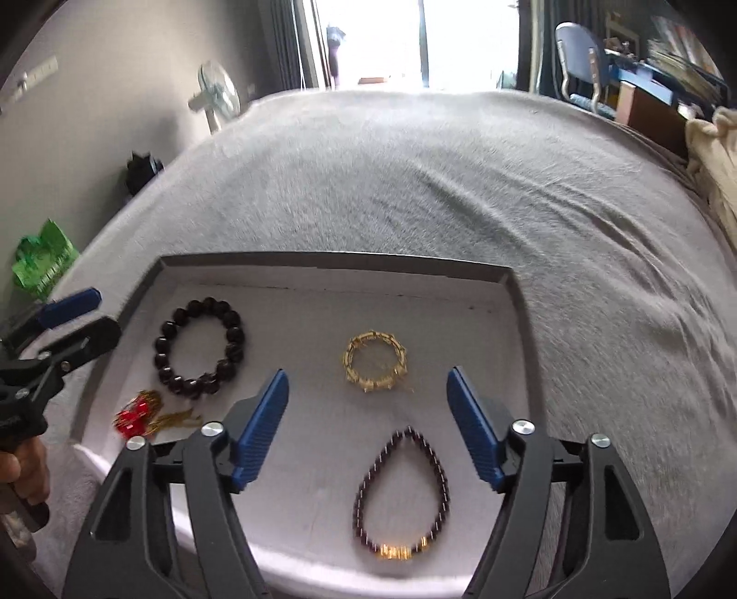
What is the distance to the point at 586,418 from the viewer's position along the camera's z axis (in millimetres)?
127

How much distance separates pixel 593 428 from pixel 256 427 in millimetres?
188

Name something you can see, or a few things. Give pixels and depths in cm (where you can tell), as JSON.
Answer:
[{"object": "red-and-gold ornament", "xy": [134, 417], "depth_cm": 13.7}, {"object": "black bead bracelet", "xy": [235, 336]}, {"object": "grey tray", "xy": [322, 260], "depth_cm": 18.9}, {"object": "gold clasp", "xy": [395, 550]}, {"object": "gold ring clip", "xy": [376, 386]}]

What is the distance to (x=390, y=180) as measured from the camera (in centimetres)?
30.4

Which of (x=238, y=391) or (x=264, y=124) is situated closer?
(x=238, y=391)

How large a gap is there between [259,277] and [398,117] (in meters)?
0.440

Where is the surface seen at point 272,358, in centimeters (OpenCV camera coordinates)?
(-6.1, 3.7, 18.0)

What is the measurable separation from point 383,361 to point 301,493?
0.307 feet

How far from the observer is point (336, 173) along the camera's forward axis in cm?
32.6

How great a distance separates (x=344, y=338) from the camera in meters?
0.184

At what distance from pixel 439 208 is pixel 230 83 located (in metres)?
1.669

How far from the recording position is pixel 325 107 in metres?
0.549

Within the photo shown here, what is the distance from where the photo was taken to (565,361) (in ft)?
0.503

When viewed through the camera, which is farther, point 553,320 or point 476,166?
point 476,166

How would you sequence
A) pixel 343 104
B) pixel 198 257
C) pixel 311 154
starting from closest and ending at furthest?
1. pixel 198 257
2. pixel 311 154
3. pixel 343 104

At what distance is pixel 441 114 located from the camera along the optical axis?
46.3 centimetres

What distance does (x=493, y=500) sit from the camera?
113mm

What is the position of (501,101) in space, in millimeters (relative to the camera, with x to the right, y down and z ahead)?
(346, -506, 520)
